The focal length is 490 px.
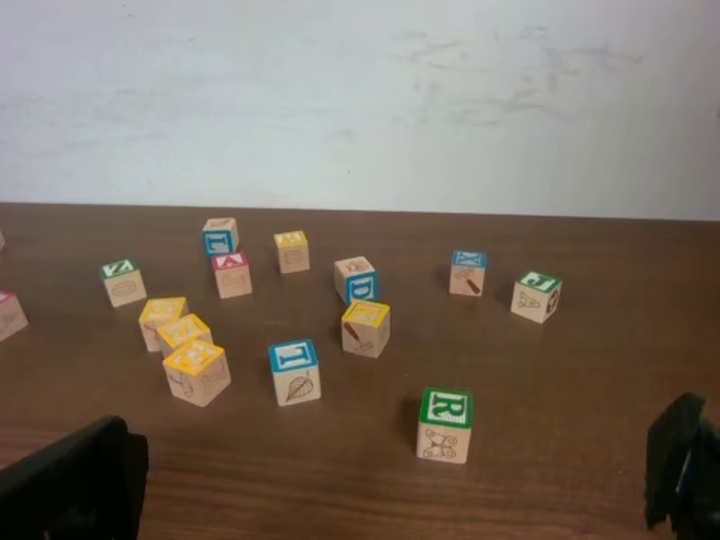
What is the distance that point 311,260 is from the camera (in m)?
0.527

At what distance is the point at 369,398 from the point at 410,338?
0.077 m

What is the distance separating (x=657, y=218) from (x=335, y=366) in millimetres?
495

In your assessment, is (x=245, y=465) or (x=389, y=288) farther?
(x=389, y=288)

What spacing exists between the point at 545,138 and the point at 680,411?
55.9 cm

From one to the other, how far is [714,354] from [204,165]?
0.587 m

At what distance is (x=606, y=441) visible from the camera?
0.307m

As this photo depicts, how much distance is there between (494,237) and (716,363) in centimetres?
25.8

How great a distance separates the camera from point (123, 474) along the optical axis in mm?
88

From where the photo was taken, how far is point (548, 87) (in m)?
0.557

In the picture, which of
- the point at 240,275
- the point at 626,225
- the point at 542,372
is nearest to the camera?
the point at 542,372

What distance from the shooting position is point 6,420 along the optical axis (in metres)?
0.333

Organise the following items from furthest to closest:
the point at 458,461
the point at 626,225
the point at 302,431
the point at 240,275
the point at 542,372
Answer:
the point at 626,225, the point at 240,275, the point at 542,372, the point at 302,431, the point at 458,461

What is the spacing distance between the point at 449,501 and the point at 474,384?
10.1cm

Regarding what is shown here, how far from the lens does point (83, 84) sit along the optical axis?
601 mm

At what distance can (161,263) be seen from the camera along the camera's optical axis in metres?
0.525

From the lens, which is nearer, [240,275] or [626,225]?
[240,275]

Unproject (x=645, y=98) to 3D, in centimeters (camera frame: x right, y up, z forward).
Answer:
(33.5, 20.1, 55.8)

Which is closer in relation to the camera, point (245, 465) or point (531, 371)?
point (245, 465)

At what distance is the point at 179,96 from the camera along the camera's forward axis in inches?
23.46

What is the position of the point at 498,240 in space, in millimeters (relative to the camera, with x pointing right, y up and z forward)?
(161, 34, 562)

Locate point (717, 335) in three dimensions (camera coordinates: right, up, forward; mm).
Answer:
(305, -56, 404)

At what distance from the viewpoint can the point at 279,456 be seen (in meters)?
0.302
